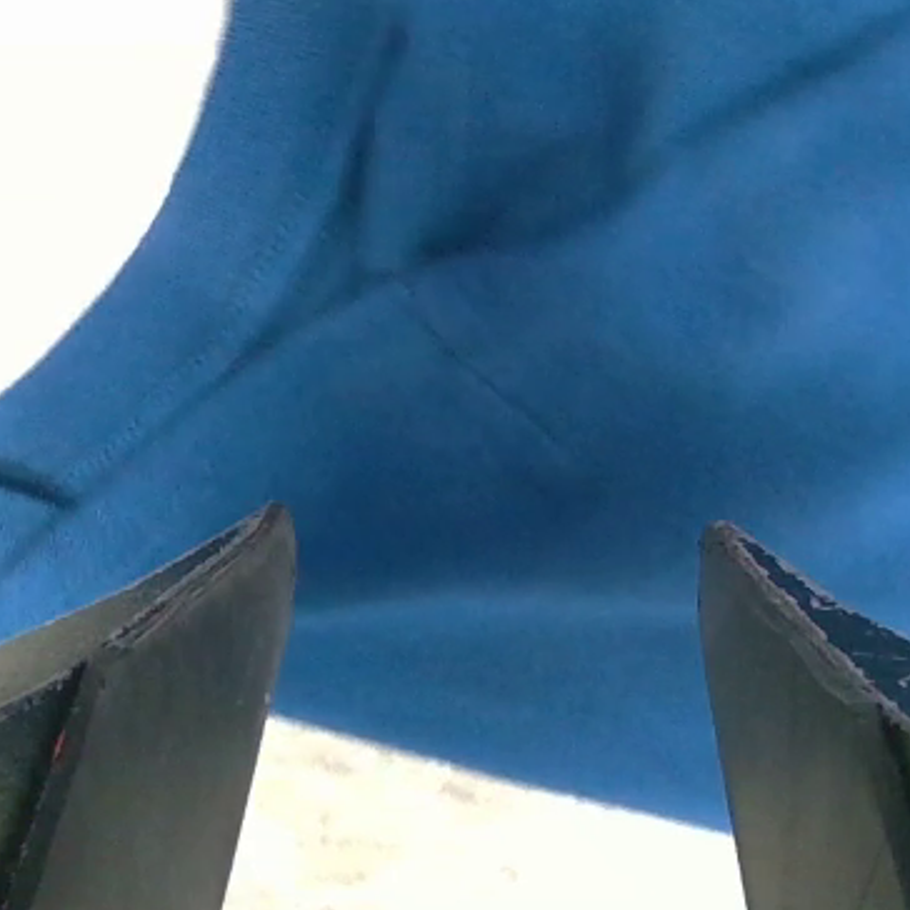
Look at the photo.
**Is the navy cloth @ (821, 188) within a radius of 3.5 cm around the gripper fingertips?
1) Yes
2) No**
2)

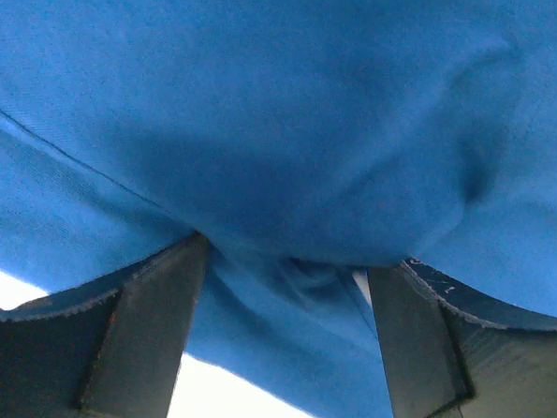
**Is the blue cloth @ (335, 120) within a radius of 9 cm around the gripper fingertips?
1) No
2) Yes**
2)

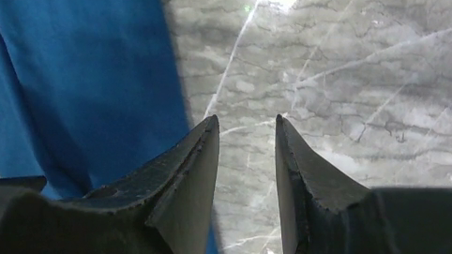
**Is the navy cloth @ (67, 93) within a radius of 9.5 cm around the gripper fingertips?
1) Yes
2) No**
2)

